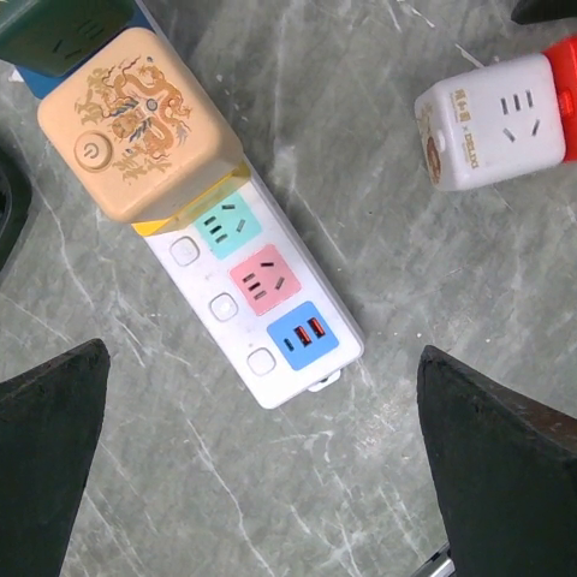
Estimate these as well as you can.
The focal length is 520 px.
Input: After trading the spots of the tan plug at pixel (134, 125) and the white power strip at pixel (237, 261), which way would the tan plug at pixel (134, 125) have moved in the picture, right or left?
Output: Right.
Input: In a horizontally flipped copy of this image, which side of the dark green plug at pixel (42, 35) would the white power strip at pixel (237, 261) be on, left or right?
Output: Left.
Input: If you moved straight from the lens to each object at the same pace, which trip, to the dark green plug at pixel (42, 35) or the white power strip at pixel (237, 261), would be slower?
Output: The white power strip.
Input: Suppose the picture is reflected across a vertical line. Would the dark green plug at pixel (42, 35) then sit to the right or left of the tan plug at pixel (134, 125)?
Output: Right.
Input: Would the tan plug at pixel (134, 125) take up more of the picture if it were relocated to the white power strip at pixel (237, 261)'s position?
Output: No.
